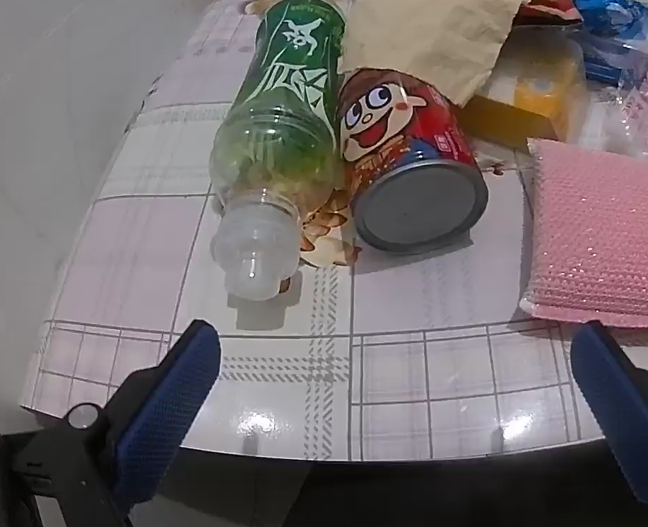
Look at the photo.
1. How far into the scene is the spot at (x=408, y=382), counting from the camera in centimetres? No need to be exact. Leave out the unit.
17
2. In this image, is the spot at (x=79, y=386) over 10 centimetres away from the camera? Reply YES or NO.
YES
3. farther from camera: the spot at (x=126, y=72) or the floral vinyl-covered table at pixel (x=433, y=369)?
spot at (x=126, y=72)
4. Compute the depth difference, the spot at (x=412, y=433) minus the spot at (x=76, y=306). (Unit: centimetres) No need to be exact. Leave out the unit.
-7
